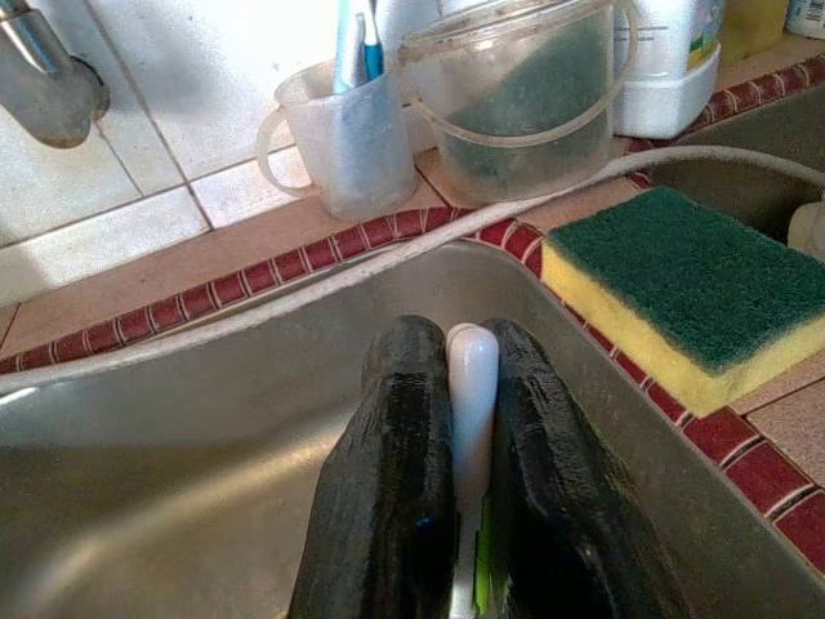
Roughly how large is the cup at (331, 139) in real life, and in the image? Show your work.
Actual size ~ 9.0 cm
Opposite edges: (316, 65), (347, 219)
Apparent size = sqrt((347 - 316)**2 + (219 - 65)**2) = 157 px
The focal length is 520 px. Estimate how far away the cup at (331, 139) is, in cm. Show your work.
Depth = focal length * actual size / apparent size = 520 * 9.0 / 157 = 29.8 cm
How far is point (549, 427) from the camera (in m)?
0.066
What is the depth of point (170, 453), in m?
0.338
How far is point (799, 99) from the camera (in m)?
0.346
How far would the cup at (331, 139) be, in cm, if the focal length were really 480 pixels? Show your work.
Depth = focal length * actual size / apparent size = 480 * 9.0 / 157 = 27.5 cm
